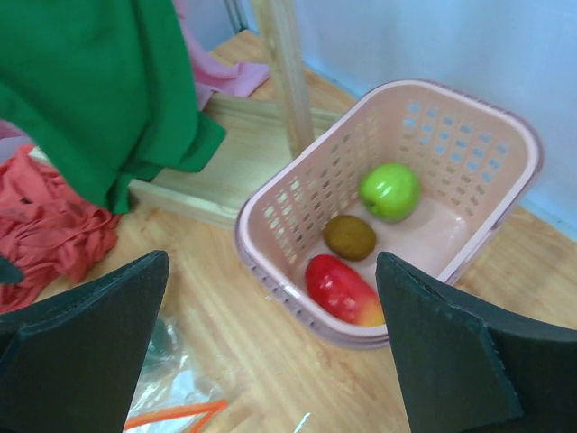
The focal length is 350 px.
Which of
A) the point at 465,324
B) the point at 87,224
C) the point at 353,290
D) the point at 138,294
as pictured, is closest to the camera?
the point at 465,324

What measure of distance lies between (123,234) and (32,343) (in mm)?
572

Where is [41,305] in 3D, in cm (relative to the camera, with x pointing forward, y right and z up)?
(8.8, -6.2, -2.3)

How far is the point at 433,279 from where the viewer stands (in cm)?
11.1

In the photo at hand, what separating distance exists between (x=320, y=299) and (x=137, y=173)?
1.286 feet

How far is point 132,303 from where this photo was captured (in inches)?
4.60

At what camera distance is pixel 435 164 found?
465mm

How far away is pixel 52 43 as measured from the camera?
409 mm

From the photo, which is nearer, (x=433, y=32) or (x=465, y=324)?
(x=465, y=324)

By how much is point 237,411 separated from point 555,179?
0.498 meters

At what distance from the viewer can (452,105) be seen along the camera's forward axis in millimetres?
389

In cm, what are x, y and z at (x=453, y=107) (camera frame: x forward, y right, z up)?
(38.9, 18.7, 11.9)

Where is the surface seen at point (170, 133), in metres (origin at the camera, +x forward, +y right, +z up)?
(0.606, -0.199, 0.140)

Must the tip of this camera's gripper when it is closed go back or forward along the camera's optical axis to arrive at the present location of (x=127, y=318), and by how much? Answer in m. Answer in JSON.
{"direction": "back", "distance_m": 0.036}

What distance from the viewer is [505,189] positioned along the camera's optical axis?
14.87 inches

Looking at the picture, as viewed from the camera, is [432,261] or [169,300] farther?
[169,300]

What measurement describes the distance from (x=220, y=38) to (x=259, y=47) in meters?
0.124

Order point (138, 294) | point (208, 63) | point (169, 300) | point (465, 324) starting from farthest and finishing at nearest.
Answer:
point (208, 63) > point (169, 300) > point (138, 294) > point (465, 324)

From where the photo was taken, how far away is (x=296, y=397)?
0.418 m

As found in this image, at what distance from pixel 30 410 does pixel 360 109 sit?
400mm

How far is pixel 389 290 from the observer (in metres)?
0.132

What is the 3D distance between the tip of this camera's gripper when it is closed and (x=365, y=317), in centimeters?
28.3

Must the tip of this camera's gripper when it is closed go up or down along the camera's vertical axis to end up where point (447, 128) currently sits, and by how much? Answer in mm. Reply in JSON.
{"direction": "up", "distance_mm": 121}

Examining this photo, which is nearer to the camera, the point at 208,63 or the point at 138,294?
the point at 138,294

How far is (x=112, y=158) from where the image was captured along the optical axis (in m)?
0.556

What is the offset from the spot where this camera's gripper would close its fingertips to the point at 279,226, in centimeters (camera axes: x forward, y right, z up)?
(26.9, -0.1, 0.4)

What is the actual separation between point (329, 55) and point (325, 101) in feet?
0.299
